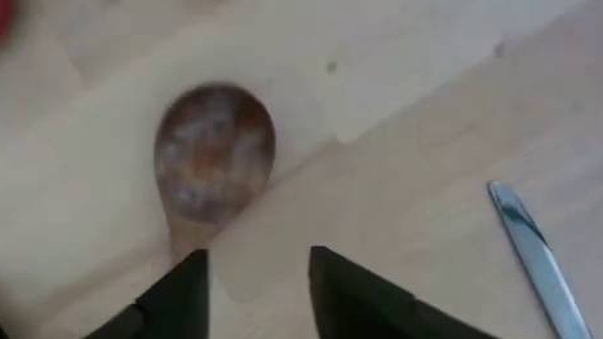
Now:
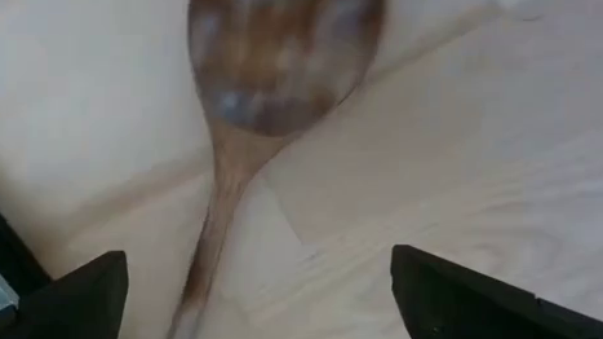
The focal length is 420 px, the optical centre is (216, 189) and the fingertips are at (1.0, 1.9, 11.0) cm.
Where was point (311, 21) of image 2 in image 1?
[233, 149]
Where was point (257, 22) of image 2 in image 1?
[199, 151]
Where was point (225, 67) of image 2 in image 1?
[179, 178]
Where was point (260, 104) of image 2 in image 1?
[202, 201]
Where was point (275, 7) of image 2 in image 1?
[210, 141]
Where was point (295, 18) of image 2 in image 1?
[223, 148]
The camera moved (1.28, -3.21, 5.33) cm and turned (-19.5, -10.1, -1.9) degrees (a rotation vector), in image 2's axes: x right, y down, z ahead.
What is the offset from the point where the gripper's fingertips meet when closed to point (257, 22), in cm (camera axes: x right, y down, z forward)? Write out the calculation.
Same point in image 1: (199, 151)
Lens distortion: small
Without the rotation = (199, 151) rotated by (19.5, 10.1, 1.9) degrees = (280, -5)
Shift in y = -5 - 22 = -27 px
Pixels from centre = -5 - 189 = -194 px
Depth = (focal length * move down - pixels from centre * move ahead) / shift = (420 * (-3.21) - (-194) * 5.33) / (-27) = (-1348.2 - (-1034.02)) / (-27) = -314.18 / (-27) = 11.6 cm
Right of the camera = (x - centre x) * depth / focal length = (257 - 216) * 11.6 / 420 = 1.1 cm
Down from the camera = (y - centre y) * depth / focal length = (22 - 189) * 11.6 / 420 = -4.6 cm
Offset = (right, down, depth) - fingertips = (1.1, -4.6, 11.6) - (1.0, 1.9, 11.0) = (0.1, -6.5, 0.6) cm
Between the fingers? no
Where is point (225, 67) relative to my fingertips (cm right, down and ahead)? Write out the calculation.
Same point in image 1: (179, 178)
Lens distortion: small
Without the rotation = (179, 178) rotated by (19.5, 10.1, 1.9) degrees = (257, 27)
Shift in y = 27 - 67 = -40 px
Pixels from centre = 27 - 189 = -162 px
Depth = (focal length * move down - pixels from centre * move ahead) / shift = (420 * (-3.21) - (-162) * 5.33) / (-40) = (-1348.2 - (-863.46)) / (-40) = -484.74 / (-40) = 12.1 cm
Right of the camera = (x - centre x) * depth / focal length = (225 - 216) * 12.1 / 420 = 0.3 cm
Down from the camera = (y - centre y) * depth / focal length = (67 - 189) * 12.1 / 420 = -3.5 cm
Offset = (right, down, depth) - fingertips = (0.3, -3.5, 12.1) - (1.0, 1.9, 11.0) = (-0.7, -5.4, 1.1) cm
Between the fingers? no
